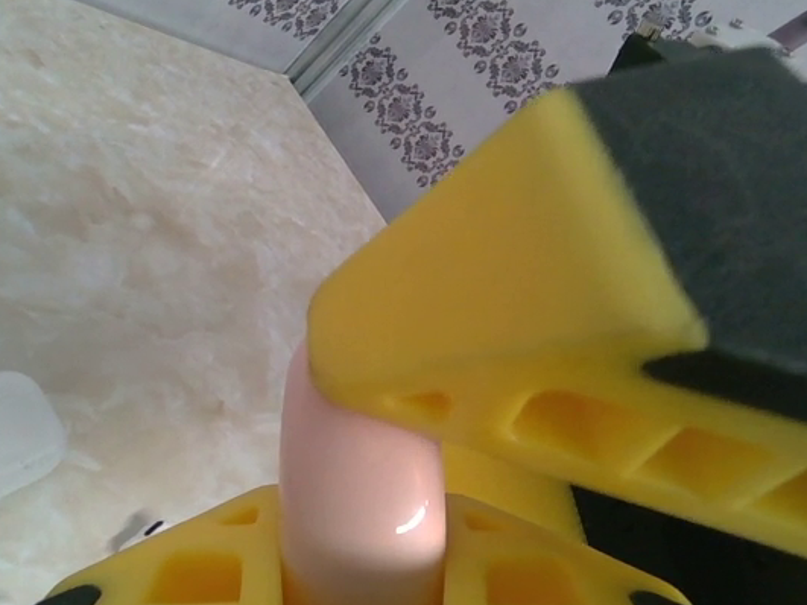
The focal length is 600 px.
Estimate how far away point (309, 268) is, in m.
0.491
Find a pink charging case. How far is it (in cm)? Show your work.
Position in the image: (362, 531)
Endpoints: (281, 500), (446, 500)
Span in the image = 446 − 281 = 165 px
Real span ≈ 1.9 cm
Distance from the camera = focal length × real span ÷ span in the image = 600 × 1.9 ÷ 165 = 6.9 cm
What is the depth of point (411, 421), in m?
0.063
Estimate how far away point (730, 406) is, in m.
0.046
